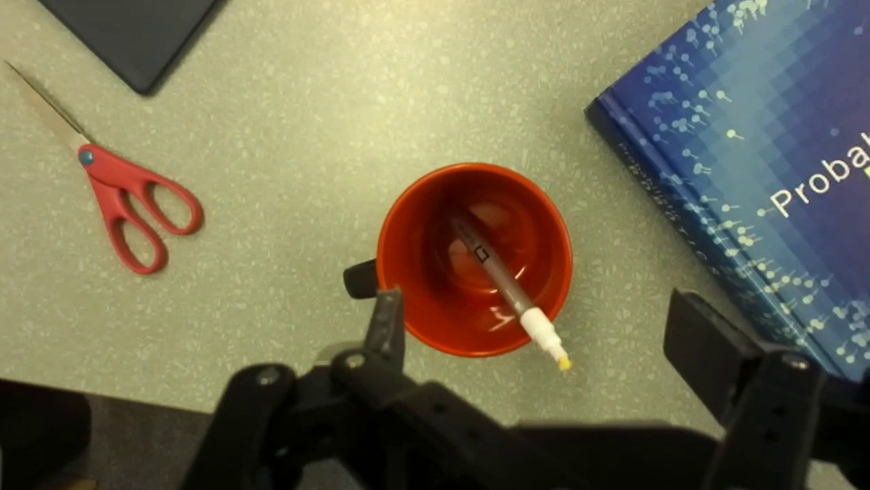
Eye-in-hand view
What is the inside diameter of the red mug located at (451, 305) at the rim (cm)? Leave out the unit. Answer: 8.2
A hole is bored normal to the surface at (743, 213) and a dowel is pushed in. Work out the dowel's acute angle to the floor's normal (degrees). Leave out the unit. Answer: 0
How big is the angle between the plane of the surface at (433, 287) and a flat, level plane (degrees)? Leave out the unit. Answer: 82
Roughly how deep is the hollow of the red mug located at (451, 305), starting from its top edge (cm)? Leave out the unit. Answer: 8.2
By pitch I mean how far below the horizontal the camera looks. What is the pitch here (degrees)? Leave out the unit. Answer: 77
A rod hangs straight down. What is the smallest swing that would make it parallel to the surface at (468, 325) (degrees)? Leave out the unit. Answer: 4
